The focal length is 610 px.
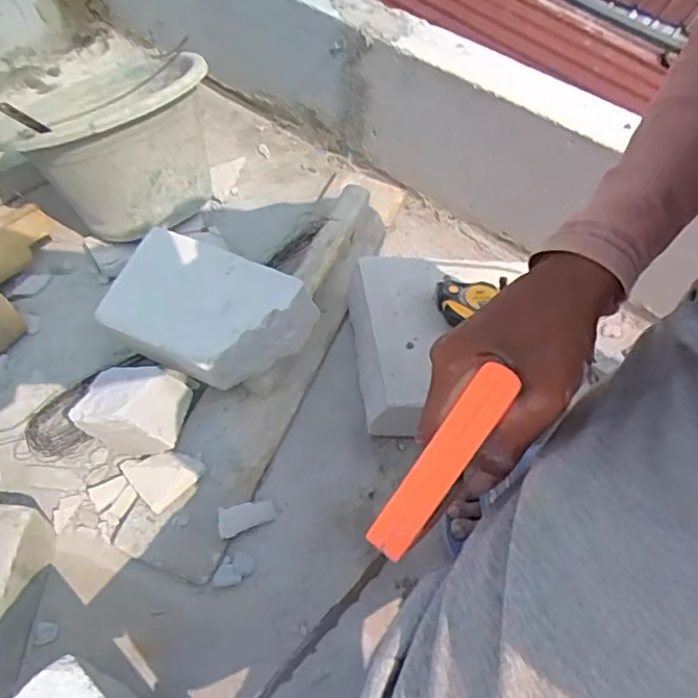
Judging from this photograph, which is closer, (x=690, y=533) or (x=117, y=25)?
(x=690, y=533)

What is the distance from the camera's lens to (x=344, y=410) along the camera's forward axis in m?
0.689

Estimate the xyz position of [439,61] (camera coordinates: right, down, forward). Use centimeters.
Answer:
(10.9, -34.7, 74.2)

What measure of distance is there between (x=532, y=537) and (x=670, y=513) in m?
0.058

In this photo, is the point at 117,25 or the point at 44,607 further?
the point at 117,25

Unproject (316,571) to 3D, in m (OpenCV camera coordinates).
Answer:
(-0.032, 0.218, 0.601)

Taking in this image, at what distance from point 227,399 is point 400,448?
0.199 meters

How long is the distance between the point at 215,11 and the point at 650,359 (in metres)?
0.844

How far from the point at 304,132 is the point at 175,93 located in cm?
32.1

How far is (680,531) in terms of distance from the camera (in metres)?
0.253

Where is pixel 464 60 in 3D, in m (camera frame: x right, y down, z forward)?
(0.140, -0.350, 0.746)

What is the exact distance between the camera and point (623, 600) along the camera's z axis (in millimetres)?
246

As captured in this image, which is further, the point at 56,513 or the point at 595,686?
the point at 56,513

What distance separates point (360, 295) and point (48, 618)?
1.448 feet

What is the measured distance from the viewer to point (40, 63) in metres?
1.014

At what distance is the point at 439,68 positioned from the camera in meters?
0.734

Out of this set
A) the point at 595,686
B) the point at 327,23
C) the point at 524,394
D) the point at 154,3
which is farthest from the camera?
the point at 154,3

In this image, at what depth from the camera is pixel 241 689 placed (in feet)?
1.757

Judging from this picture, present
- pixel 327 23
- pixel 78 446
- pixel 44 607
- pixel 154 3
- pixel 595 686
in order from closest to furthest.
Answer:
pixel 595 686 → pixel 44 607 → pixel 78 446 → pixel 327 23 → pixel 154 3

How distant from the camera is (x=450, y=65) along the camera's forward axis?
0.740 m

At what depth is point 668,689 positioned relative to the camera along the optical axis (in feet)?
0.756

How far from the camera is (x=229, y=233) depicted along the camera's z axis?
0.841 m

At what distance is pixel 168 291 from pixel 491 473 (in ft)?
1.362
